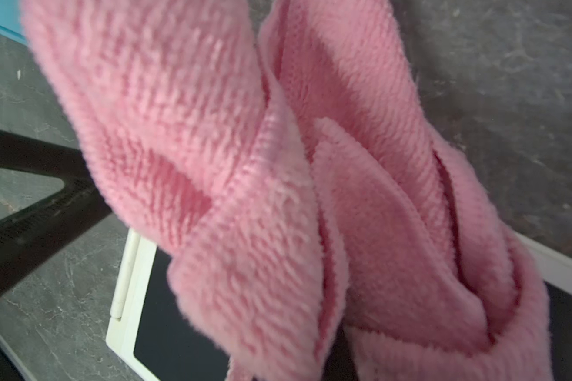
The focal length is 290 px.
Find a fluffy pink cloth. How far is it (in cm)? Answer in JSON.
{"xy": [256, 142], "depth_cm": 6.1}
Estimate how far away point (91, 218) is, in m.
0.119
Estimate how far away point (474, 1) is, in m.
0.089
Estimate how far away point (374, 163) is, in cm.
8.3
